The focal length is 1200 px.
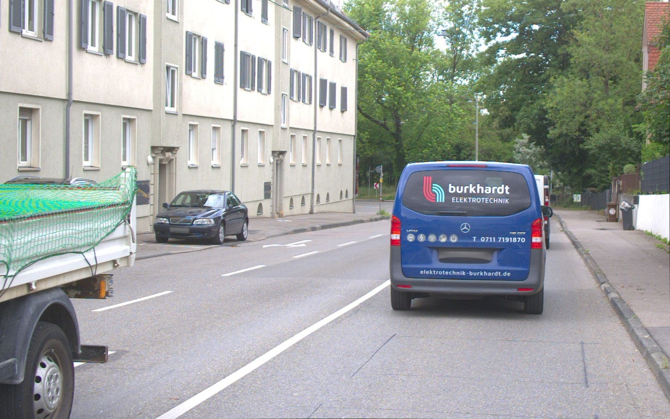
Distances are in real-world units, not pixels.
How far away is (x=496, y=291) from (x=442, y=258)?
2.34 ft

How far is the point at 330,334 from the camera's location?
40.6 ft

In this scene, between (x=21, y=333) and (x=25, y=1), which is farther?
(x=25, y=1)

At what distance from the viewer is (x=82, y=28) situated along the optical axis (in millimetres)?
29246

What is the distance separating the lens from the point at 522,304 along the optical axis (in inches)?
565

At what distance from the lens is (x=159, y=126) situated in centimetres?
3557

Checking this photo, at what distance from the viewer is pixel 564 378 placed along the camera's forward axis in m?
9.73

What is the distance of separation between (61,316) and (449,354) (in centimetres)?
478

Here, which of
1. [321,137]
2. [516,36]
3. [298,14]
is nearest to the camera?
[298,14]

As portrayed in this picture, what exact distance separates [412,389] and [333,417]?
1.30 m

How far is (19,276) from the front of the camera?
615 cm

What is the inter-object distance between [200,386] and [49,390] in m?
2.61

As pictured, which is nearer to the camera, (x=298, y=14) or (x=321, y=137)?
(x=298, y=14)

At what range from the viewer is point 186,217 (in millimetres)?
30687

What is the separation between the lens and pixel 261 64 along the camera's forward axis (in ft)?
155

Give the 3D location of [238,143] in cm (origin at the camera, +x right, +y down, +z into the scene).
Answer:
(-350, -230, 4457)

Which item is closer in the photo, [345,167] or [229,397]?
[229,397]

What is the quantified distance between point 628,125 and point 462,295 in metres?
48.2

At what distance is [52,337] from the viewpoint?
663 cm

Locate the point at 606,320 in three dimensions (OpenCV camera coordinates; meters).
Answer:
(3.30, 1.37, 14.41)

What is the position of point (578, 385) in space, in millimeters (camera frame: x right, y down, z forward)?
(1926, 1404, 9363)

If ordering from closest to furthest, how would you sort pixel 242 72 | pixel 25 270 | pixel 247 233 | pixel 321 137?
pixel 25 270
pixel 247 233
pixel 242 72
pixel 321 137

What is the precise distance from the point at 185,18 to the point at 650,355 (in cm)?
2784
